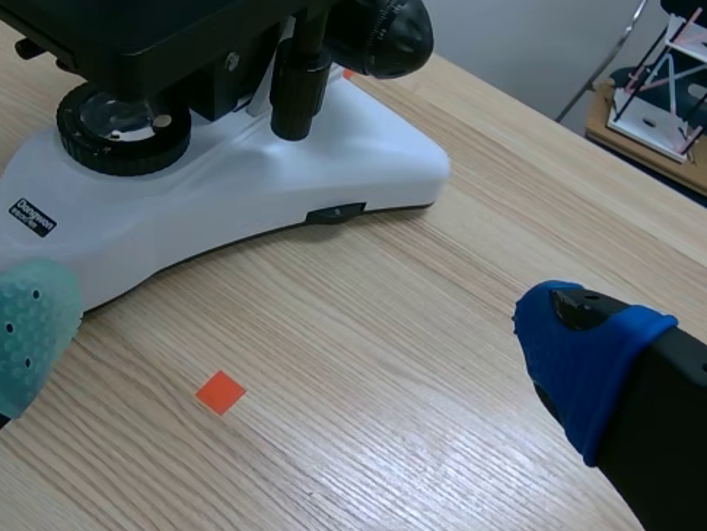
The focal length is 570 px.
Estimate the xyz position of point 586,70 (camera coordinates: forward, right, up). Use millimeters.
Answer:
(1389, 558, 466)

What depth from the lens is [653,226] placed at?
1.557ft

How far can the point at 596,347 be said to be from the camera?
0.095 m

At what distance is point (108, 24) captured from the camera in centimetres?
17.0

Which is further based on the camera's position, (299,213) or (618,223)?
(618,223)

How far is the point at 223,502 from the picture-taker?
10.60 inches

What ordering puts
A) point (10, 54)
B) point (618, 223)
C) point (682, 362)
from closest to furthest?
1. point (682, 362)
2. point (10, 54)
3. point (618, 223)

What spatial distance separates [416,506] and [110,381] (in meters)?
0.172

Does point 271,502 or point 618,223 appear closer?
point 271,502

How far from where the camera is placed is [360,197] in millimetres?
373

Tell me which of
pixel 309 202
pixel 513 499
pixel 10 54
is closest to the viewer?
pixel 513 499

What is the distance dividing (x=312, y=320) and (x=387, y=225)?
0.321ft

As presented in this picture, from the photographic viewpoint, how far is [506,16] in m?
1.325

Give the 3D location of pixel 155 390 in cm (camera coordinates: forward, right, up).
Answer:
(29.4, -10.4, -6.5)

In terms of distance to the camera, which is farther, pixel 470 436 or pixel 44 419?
pixel 470 436

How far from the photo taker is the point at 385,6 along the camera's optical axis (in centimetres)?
27.0

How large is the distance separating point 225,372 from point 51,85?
0.841ft

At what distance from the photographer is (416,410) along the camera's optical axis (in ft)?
1.063

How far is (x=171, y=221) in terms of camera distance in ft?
0.967

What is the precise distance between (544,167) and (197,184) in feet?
1.014

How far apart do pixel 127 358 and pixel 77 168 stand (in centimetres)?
10.1

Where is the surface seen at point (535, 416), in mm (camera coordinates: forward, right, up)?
(341, 109, -91)

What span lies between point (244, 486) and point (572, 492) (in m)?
0.183
